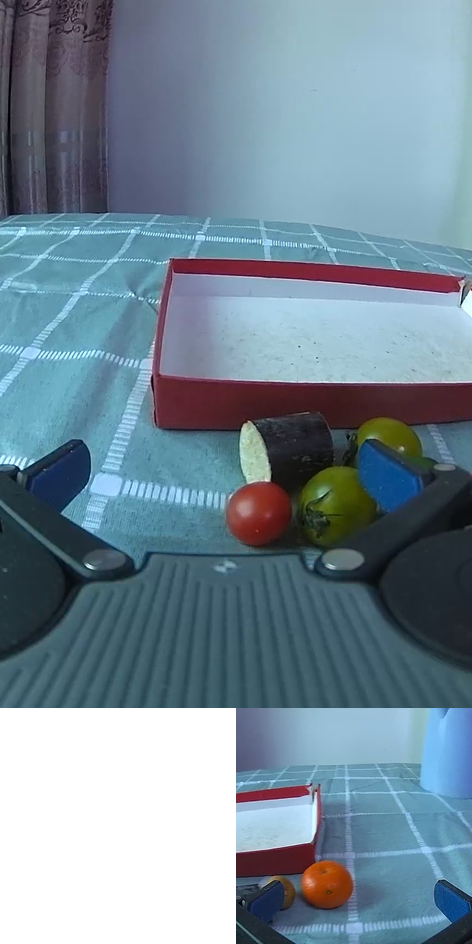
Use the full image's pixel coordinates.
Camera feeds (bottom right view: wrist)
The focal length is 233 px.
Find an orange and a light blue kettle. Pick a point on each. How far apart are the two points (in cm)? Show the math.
Orange: at (326, 884), depth ≈ 18.4 cm
Light blue kettle: at (454, 743), depth ≈ 41.4 cm
Difference in the image plane ≈ 30.2 cm
Depth difference = 41.4 − 18.4 = 23.0 cm
Straight-line distance = √(difference in the image plane² + depth difference²) = √(30.2² + 23.0²) = 38.0 cm
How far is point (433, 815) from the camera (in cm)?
36.5
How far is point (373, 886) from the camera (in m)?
0.219
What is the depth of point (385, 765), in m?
0.695
